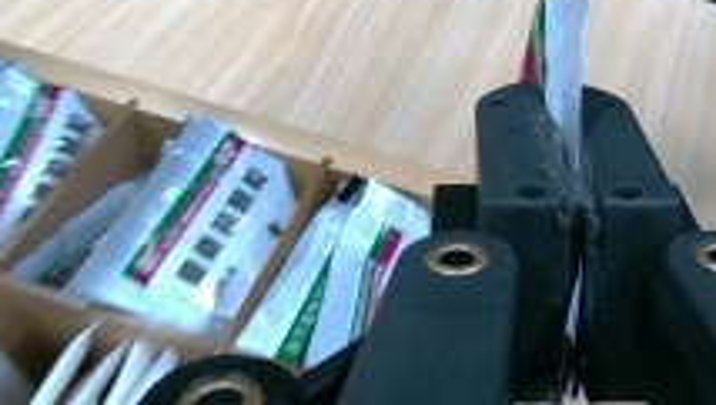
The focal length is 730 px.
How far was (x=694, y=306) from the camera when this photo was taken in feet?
0.213

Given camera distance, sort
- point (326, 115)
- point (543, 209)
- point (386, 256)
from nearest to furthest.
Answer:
point (543, 209)
point (386, 256)
point (326, 115)

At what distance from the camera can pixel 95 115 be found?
0.263 meters

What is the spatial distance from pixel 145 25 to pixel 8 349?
0.219 m

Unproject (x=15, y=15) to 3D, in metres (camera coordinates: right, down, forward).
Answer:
(-0.171, -0.096, 0.398)

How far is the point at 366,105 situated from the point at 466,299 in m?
0.300

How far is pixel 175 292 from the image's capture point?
0.217 m

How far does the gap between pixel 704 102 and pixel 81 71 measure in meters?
0.300

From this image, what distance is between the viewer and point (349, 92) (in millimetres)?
369

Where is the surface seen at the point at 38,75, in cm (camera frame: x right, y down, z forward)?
(-10.5, -4.3, 26.2)

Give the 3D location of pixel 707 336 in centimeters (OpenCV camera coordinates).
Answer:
(3.1, 1.2, 6.2)

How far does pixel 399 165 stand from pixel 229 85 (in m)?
0.158

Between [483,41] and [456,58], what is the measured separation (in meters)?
0.023

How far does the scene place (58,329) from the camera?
218 mm

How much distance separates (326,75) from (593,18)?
16.5cm

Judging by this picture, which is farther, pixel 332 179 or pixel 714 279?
pixel 332 179

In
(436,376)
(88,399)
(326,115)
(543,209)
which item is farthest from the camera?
(326,115)

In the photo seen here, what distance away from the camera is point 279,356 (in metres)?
0.201

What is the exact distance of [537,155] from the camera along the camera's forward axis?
0.092 m

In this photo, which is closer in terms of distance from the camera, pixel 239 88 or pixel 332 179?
pixel 332 179

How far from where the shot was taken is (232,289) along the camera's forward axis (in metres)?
0.225

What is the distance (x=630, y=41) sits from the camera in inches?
15.73

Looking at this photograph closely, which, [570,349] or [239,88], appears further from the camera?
[239,88]
